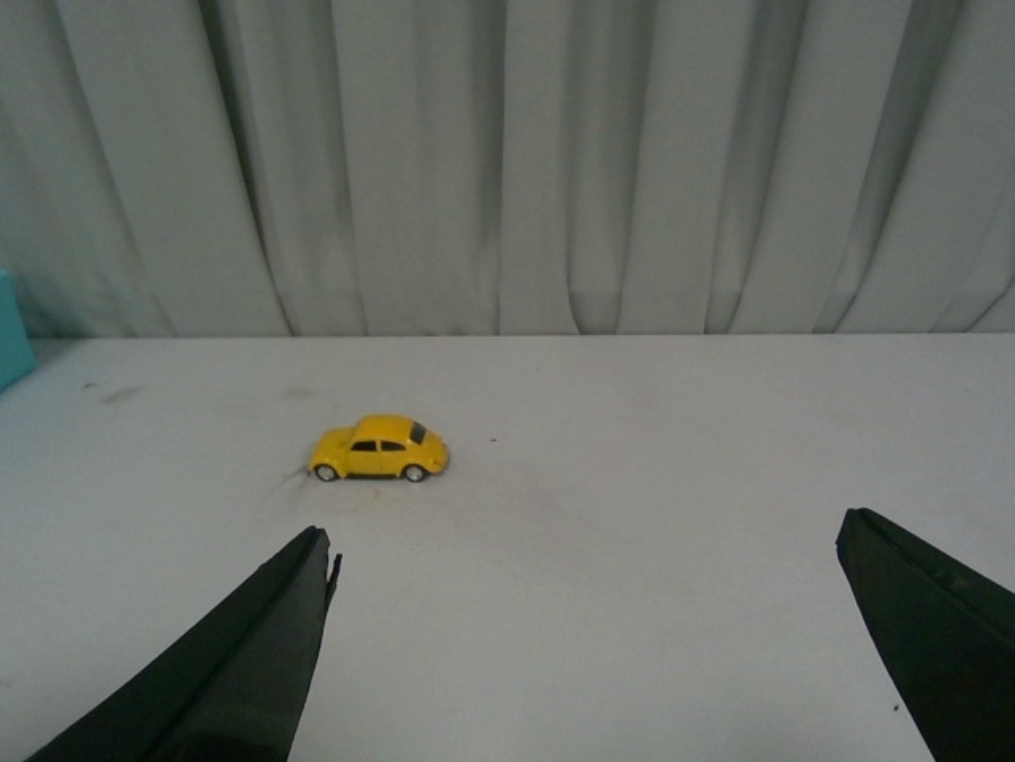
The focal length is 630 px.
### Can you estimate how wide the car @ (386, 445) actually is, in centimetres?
around 4.9 centimetres

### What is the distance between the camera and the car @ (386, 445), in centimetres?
around 48.5 centimetres

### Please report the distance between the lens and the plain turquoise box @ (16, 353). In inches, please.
around 25.0 inches

